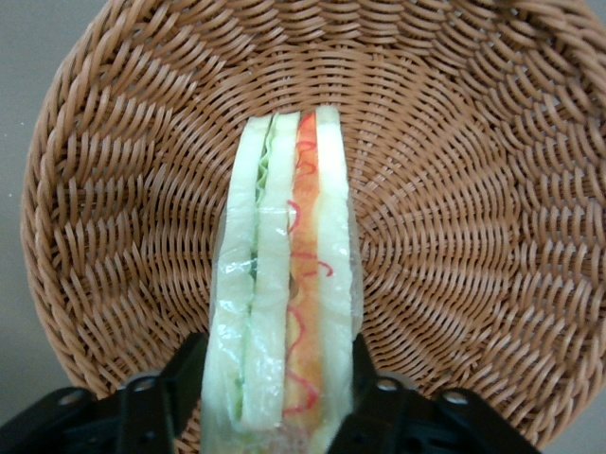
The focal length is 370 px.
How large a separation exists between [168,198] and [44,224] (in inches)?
2.36

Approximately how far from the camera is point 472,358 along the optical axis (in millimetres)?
220

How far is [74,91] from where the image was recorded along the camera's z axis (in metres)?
0.156

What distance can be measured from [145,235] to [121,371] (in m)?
0.076

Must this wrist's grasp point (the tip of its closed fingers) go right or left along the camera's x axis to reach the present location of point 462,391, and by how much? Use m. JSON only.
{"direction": "right", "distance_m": 0.058}

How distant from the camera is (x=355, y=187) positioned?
204mm

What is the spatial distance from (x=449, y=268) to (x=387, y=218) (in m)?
0.046

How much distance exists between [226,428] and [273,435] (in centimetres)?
1.4

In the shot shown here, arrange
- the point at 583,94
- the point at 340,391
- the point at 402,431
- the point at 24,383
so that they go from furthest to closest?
the point at 24,383 > the point at 583,94 > the point at 340,391 > the point at 402,431

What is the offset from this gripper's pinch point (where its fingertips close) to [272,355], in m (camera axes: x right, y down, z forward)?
(0.001, -0.013, -0.046)

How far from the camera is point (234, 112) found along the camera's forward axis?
19.7 cm

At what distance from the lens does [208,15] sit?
0.544 feet

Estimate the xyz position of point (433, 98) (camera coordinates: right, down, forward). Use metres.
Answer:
(0.068, -0.071, 0.196)

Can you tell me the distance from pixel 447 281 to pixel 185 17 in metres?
0.190

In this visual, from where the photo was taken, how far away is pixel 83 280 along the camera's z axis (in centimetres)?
19.0

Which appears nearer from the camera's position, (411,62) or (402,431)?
(402,431)

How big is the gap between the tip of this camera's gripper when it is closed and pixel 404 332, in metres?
0.094

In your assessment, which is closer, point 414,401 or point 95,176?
point 414,401

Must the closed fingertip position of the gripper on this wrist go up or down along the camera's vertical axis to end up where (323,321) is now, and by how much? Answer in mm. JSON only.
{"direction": "up", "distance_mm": 22}

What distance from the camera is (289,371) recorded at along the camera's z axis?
11.6cm

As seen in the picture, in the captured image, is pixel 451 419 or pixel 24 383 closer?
pixel 451 419

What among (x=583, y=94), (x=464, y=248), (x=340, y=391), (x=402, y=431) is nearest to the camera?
(x=402, y=431)

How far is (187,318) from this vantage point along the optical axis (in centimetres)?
22.3

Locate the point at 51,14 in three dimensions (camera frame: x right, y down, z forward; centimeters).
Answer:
(-14.1, -12.0, 20.3)

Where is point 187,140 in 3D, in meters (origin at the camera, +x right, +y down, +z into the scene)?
(-0.065, -0.051, 0.202)

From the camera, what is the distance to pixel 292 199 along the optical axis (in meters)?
0.150

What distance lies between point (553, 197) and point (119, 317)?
0.242 meters
